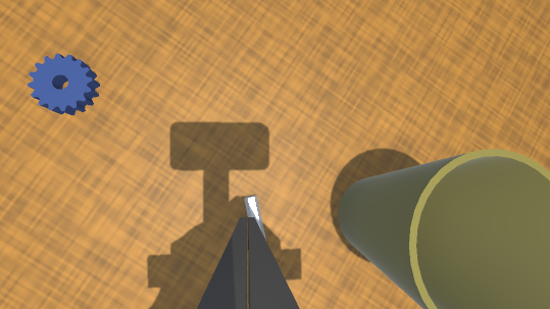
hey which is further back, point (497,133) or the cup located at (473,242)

Point (497,133).

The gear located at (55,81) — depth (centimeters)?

Approximately 16 cm.

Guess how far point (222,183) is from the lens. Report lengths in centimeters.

Approximately 18 cm.

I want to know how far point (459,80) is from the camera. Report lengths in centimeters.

Approximately 22 cm.

